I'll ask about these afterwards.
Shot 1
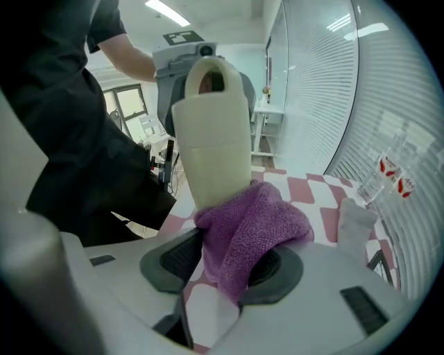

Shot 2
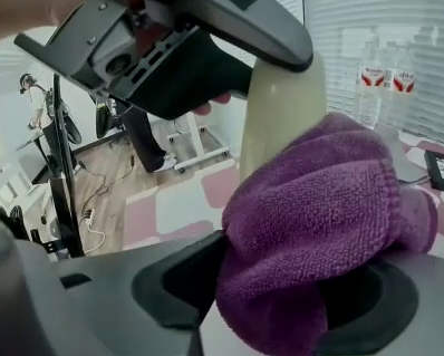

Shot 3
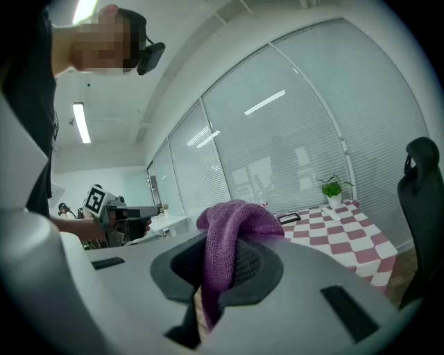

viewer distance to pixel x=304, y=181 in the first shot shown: 9.6 inches.
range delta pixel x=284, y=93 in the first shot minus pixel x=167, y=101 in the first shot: 36.9 inches.
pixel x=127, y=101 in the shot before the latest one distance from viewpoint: 4.8 inches.
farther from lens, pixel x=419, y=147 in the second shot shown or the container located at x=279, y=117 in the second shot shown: Pixel x=419, y=147 in the second shot shown.
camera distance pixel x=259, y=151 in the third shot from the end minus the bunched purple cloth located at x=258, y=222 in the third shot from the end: 68.3 inches.
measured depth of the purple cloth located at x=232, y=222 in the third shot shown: 3.1 inches.
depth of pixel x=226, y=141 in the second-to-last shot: 69.9 inches.
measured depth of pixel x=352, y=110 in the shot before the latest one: 15.6 inches.
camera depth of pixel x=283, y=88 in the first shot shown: 40.7 inches.
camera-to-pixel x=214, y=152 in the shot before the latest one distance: 73.5 inches.
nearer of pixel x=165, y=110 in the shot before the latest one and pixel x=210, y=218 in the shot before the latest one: Pixel x=165, y=110 in the shot before the latest one.
